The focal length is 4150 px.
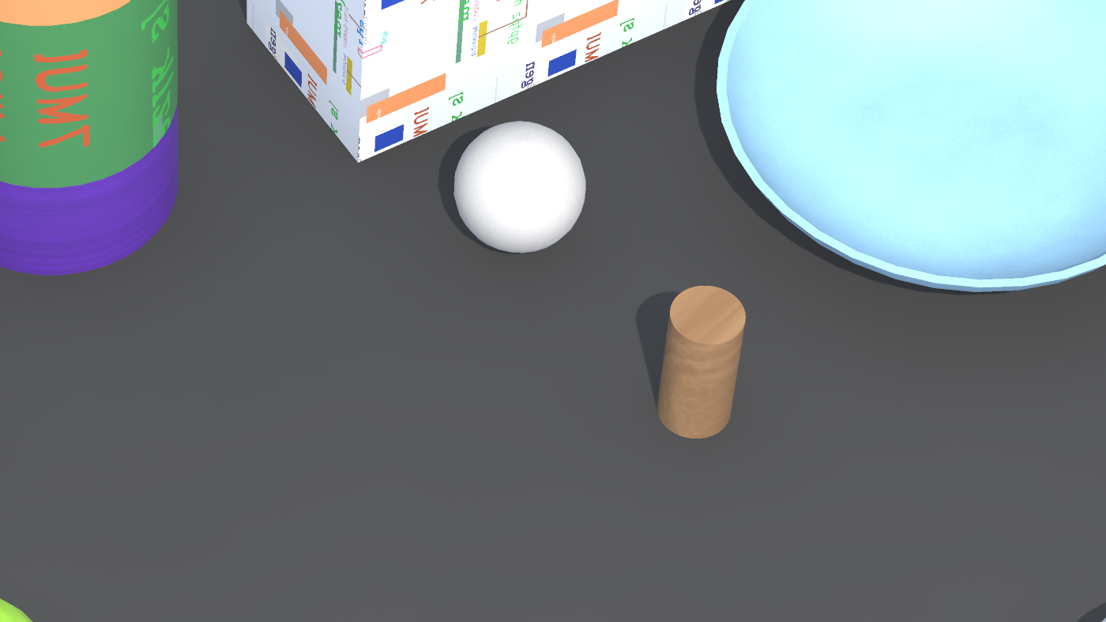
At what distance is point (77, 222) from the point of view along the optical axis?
1227 mm

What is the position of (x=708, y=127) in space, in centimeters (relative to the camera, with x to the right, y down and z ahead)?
(4.9, -5.8, 129.9)

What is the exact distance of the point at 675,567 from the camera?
119.0 cm

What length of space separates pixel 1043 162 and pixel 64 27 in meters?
0.320

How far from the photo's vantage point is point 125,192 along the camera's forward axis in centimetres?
122.8

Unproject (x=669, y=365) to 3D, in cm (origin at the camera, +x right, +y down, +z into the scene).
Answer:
(3.4, 1.6, 120.3)

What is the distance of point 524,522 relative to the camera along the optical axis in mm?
1197

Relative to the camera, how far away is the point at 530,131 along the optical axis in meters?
1.240

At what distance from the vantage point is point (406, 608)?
1175 mm

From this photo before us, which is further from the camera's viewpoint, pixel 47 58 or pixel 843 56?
pixel 843 56

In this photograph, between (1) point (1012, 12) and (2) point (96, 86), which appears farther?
(1) point (1012, 12)

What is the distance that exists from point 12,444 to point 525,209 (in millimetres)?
167

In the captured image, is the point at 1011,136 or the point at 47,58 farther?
the point at 1011,136

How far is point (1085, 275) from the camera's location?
127.0 cm

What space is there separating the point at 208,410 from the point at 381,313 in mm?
63

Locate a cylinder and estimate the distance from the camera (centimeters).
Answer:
[701, 361], 119.2 centimeters

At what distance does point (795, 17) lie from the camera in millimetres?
1305

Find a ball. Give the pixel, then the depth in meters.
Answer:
[520, 186], 1.232 meters

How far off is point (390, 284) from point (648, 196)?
88 mm
